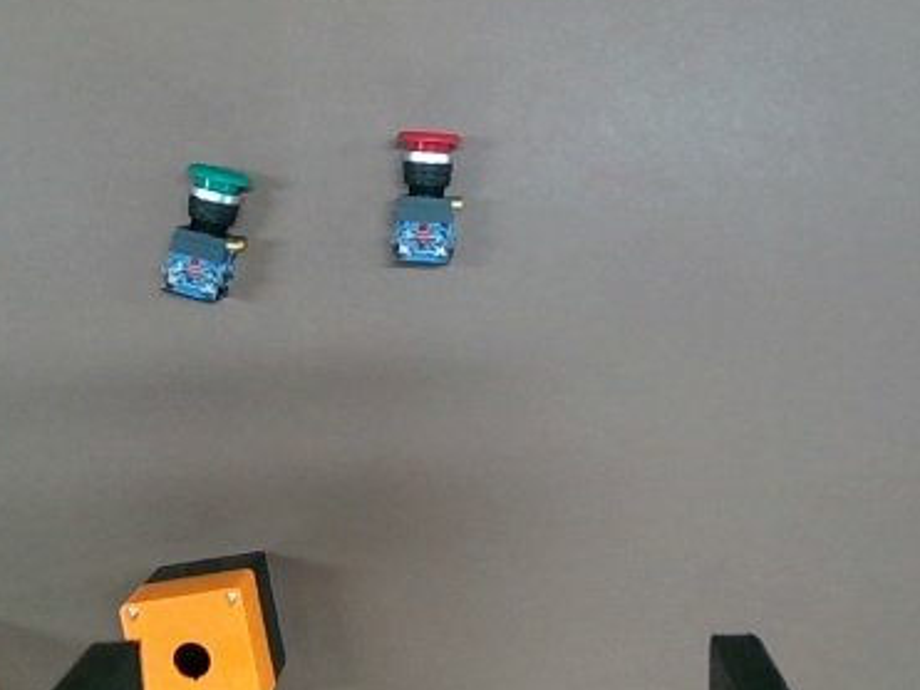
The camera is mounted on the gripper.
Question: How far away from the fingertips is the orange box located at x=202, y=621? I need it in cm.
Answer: Roughly 44.1 centimetres.

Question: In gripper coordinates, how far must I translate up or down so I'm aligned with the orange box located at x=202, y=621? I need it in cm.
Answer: 17.0 centimetres down.

